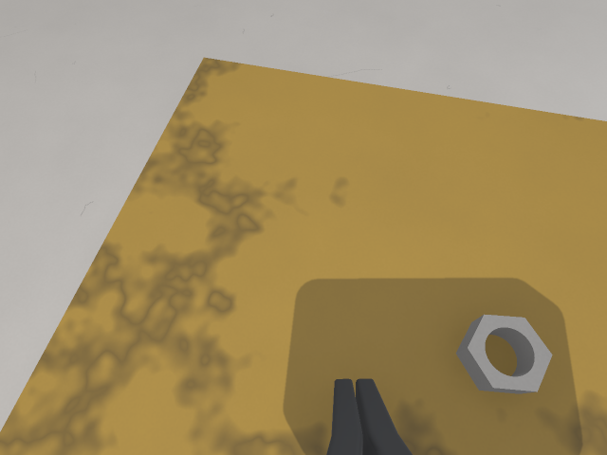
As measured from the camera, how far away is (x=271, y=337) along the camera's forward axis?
0.117m

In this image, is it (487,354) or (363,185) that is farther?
(363,185)

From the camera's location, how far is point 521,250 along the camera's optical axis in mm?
127

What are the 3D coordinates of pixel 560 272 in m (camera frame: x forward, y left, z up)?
(0.123, -0.083, -0.015)

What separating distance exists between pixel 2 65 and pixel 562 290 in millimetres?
251

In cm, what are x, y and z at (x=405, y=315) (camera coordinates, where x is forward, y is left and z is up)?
(11.9, -3.2, -2.7)

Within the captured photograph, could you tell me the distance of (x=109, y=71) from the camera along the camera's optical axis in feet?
0.575

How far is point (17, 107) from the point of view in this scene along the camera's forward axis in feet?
0.549

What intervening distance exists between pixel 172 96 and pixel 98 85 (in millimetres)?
36

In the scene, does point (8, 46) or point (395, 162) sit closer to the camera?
point (395, 162)

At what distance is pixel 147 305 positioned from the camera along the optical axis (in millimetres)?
123

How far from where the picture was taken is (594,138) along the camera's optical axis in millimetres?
146

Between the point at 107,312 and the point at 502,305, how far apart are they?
4.92 inches

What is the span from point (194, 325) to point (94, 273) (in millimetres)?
41

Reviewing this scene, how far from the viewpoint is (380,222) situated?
0.133 m

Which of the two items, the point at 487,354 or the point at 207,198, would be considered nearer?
the point at 487,354

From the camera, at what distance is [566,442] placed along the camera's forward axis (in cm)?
10.2
